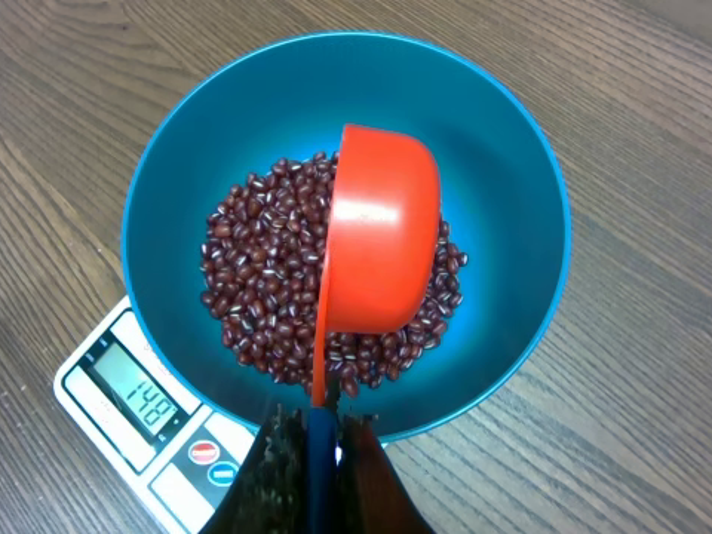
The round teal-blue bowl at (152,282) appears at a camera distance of 7.3 inches.
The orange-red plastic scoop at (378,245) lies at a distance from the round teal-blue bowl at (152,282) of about 4.0 inches.
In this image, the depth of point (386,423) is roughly 6.8 inches.
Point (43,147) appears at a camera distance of 12.3 inches.
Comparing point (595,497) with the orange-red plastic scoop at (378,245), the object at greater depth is point (595,497).
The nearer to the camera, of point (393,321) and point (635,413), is point (393,321).
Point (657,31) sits 13.3 inches from the camera.
